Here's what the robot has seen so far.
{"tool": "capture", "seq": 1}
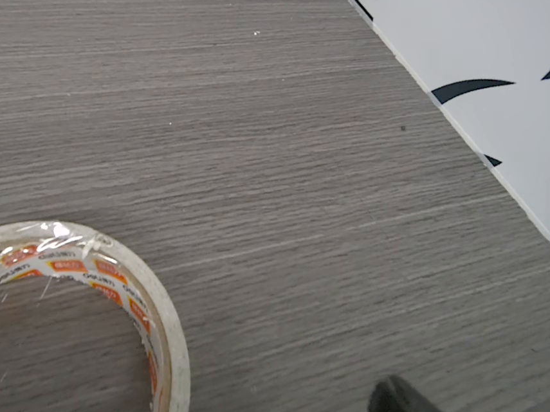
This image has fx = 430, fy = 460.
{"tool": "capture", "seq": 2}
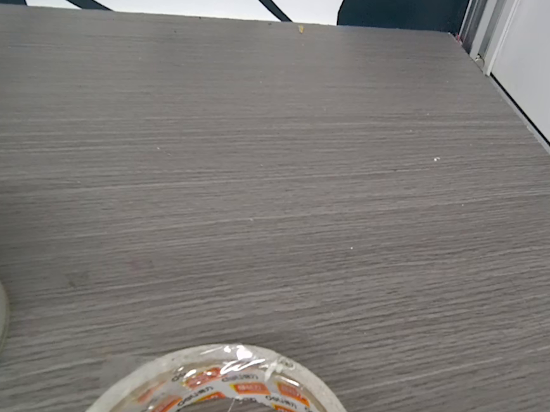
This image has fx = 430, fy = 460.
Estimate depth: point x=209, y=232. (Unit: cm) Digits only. 22.2
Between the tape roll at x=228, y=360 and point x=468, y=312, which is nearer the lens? tape roll at x=228, y=360
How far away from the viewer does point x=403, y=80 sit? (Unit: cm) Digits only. 35.2
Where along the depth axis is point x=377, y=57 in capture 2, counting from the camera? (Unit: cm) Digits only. 37.8
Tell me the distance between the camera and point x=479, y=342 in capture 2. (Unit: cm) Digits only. 17.9
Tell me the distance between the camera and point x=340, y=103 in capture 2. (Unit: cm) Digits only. 32.3
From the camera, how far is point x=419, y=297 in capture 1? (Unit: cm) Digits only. 21.3
